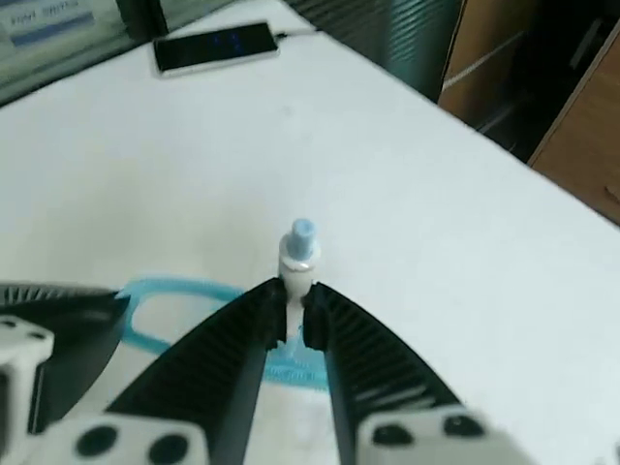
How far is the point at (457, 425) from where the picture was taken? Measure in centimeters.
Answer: 7.8 centimeters.
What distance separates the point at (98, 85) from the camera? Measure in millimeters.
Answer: 568 millimeters.
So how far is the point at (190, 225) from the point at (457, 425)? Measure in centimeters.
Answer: 40.7 centimeters.
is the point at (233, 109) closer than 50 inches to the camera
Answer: Yep.
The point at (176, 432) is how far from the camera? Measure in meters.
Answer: 0.075 meters.
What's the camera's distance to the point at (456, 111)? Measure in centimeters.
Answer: 141.6 centimeters.
